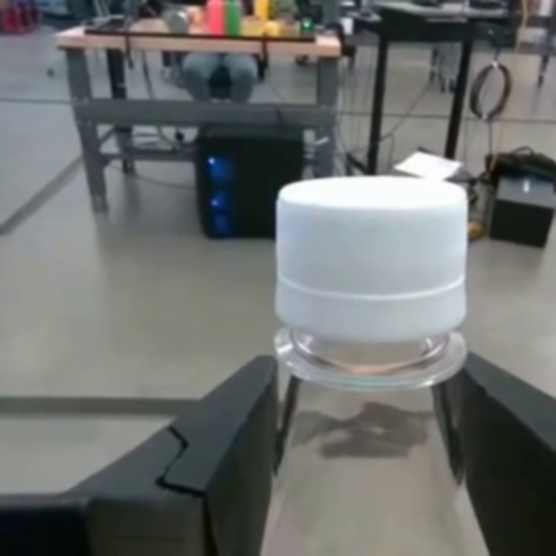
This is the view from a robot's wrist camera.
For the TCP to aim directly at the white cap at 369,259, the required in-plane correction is 0 cm left and 3 cm up.
